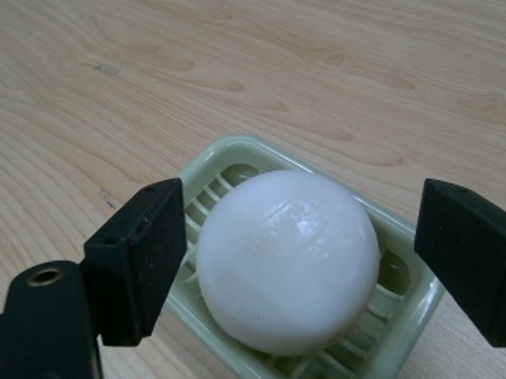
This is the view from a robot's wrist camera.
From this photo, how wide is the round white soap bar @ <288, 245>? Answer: 62mm.
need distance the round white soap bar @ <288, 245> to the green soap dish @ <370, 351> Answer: 48mm.
